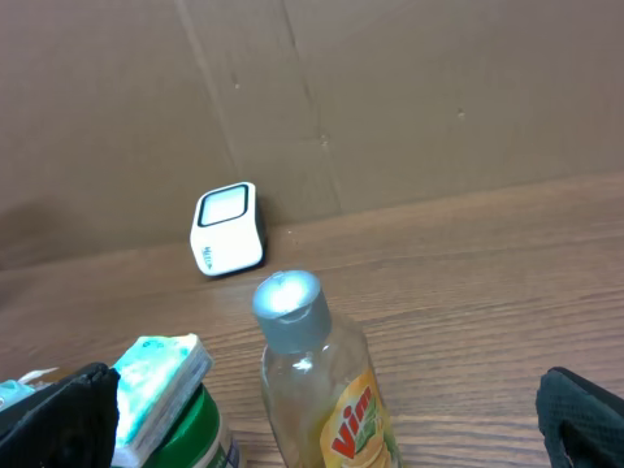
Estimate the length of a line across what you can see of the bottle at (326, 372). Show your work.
Physical size ≈ 5.1 cm
Endpoints: (263, 392), (369, 360)
Apparent size = √((369 − 263)² + (392 − 360)²) = 111 px
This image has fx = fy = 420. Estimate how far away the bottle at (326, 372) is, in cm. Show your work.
Distance = focal length × physical size / apparent size = 420 × 5.1 / 111 = 19.3 cm
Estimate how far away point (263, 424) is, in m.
0.329
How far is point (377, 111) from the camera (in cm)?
57.4
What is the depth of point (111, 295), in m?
0.612
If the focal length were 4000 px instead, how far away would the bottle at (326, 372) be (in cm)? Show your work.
Distance = focal length × physical size / apparent size = 4000 × 5.1 / 111 = 183.8 cm
